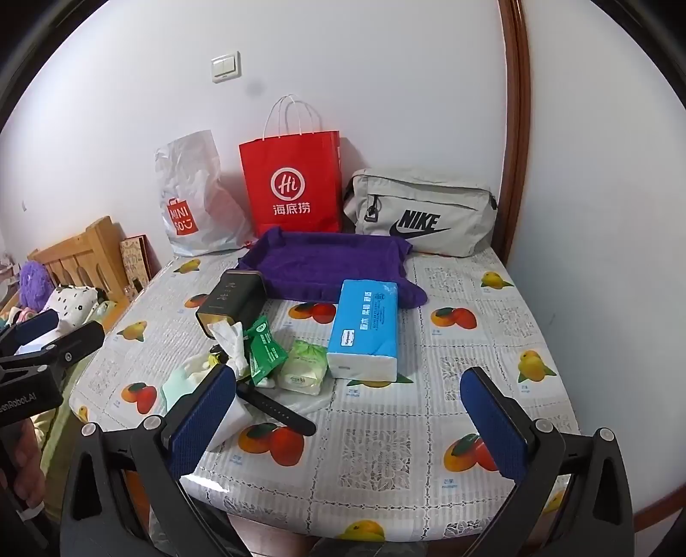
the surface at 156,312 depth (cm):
47
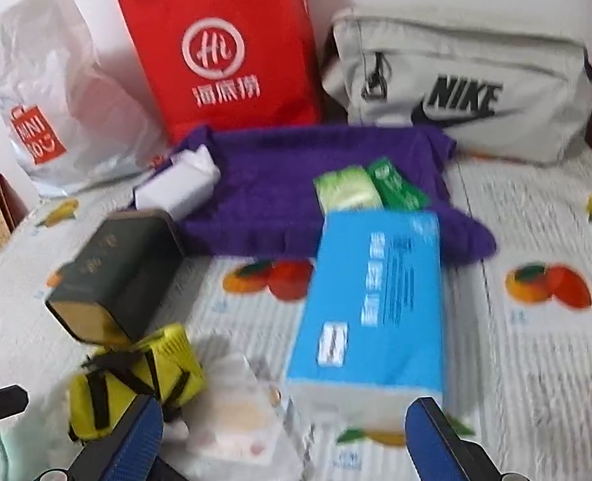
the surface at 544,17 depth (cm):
47
